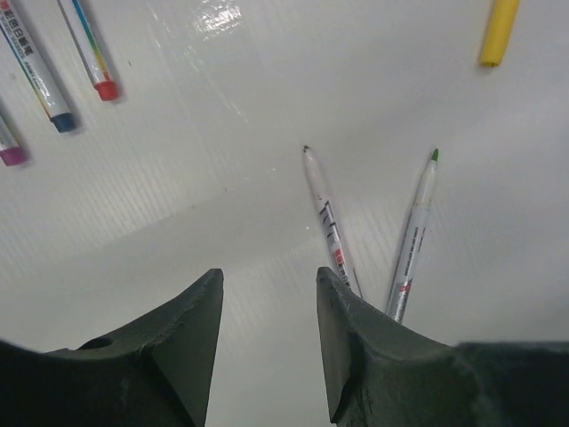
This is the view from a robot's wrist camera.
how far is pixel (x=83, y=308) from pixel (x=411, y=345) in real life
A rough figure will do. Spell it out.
Twenty-one centimetres.
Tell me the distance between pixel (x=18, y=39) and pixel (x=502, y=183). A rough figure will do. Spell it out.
Twenty-eight centimetres.
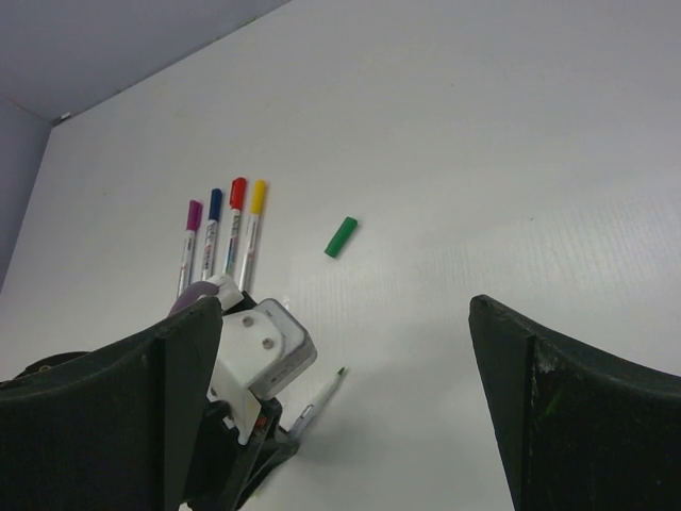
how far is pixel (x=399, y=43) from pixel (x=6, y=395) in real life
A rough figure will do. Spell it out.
Forty-eight centimetres.
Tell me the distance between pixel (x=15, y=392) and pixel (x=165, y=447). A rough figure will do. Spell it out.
Five centimetres.
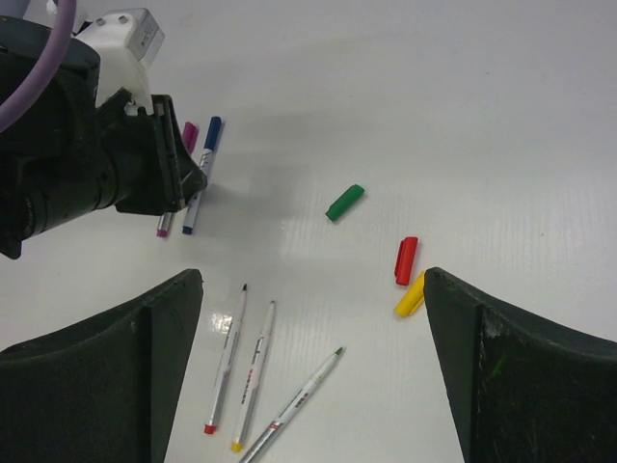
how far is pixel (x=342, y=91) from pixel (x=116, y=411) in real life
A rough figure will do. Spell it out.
Thirty-eight centimetres.
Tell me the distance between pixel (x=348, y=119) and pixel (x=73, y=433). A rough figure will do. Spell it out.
Thirty-six centimetres.
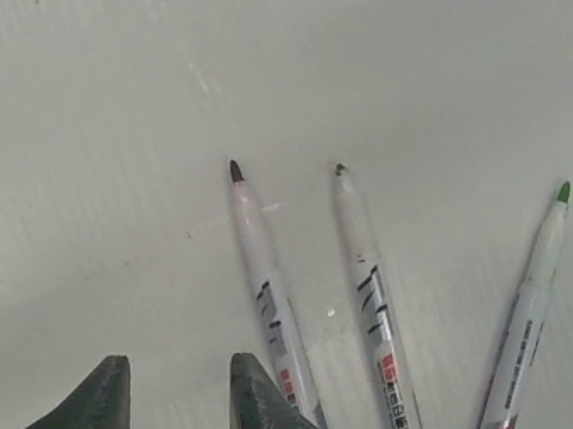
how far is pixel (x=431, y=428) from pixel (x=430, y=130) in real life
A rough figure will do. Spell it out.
Ten centimetres.
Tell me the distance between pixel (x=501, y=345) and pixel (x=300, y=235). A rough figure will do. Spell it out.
Eight centimetres.
